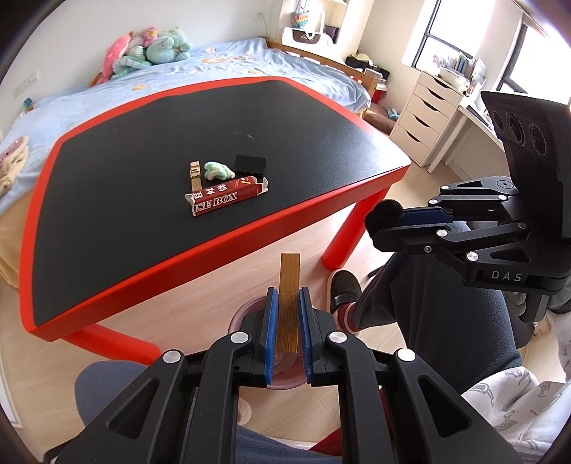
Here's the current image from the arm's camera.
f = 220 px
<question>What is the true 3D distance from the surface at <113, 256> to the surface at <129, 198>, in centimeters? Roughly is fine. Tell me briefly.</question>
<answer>The distance of the surface at <113, 256> from the surface at <129, 198> is about 8 centimeters.</answer>
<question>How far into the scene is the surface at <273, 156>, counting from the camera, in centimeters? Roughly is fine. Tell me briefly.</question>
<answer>The camera sees the surface at <273, 156> at a depth of 30 centimeters.</answer>
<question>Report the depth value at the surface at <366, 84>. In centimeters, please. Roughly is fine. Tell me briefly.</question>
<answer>The surface at <366, 84> has a depth from the camera of 82 centimeters.</answer>
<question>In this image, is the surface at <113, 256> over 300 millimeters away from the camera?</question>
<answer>No</answer>
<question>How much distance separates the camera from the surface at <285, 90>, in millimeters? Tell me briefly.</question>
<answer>The estimated depth of the surface at <285, 90> from the camera is 482 millimeters.</answer>
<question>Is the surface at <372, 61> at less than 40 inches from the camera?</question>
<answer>No</answer>
